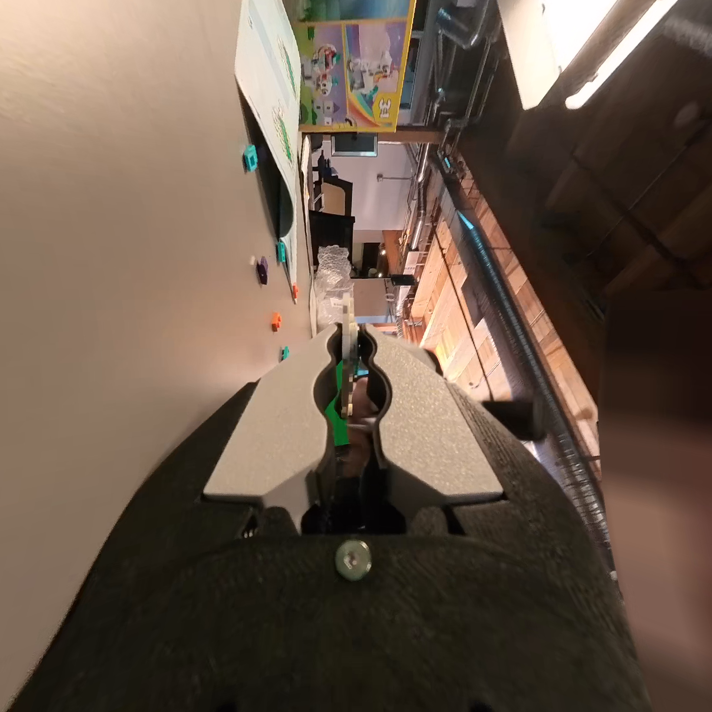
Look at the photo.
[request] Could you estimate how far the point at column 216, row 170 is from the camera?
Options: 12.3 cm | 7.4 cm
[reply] 12.3 cm
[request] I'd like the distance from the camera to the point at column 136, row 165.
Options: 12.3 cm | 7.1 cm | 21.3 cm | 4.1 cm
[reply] 7.1 cm
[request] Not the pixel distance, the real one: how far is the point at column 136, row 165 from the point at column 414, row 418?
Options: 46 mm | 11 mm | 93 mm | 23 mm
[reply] 93 mm
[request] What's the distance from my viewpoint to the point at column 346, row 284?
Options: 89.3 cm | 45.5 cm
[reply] 89.3 cm
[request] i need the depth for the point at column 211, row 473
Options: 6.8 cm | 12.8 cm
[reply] 6.8 cm
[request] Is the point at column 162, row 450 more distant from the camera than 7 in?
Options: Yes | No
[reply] No
